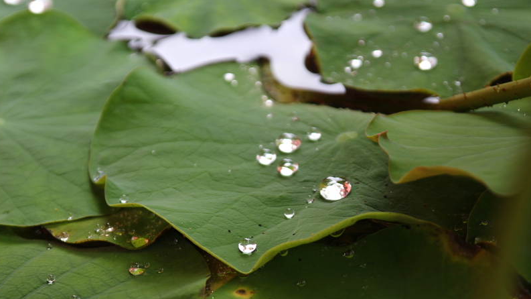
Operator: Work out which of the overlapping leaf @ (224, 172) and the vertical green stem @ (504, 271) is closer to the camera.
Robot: the vertical green stem
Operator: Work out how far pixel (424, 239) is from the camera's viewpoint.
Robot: 289 mm
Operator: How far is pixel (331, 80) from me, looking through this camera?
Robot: 390 mm
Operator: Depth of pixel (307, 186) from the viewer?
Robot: 320 mm
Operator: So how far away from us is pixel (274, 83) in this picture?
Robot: 395 mm
